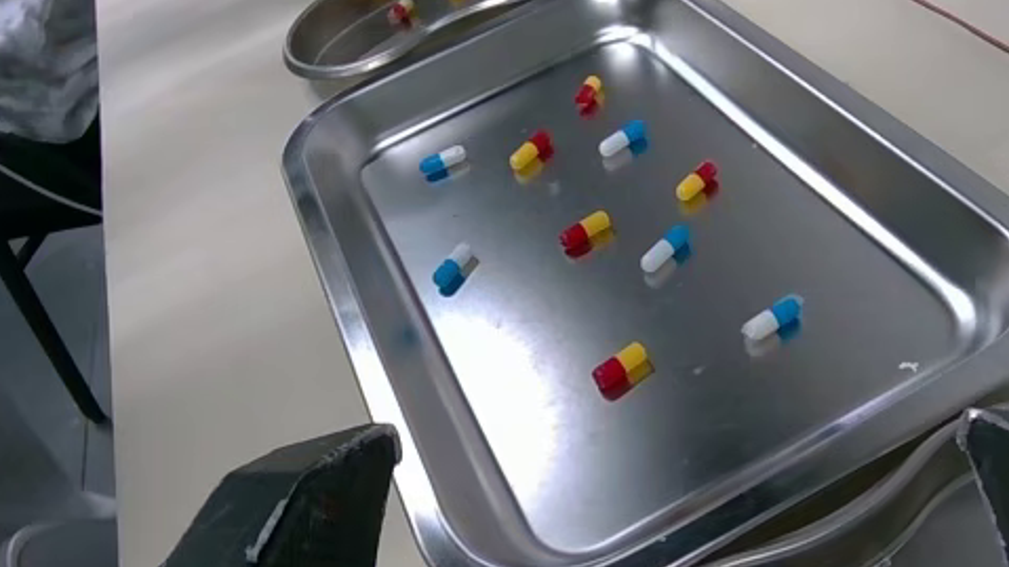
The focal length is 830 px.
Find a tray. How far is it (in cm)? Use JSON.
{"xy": [555, 496], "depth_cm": 25.6}
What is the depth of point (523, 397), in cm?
28.6
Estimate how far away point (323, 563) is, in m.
0.076
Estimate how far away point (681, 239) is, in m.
0.311
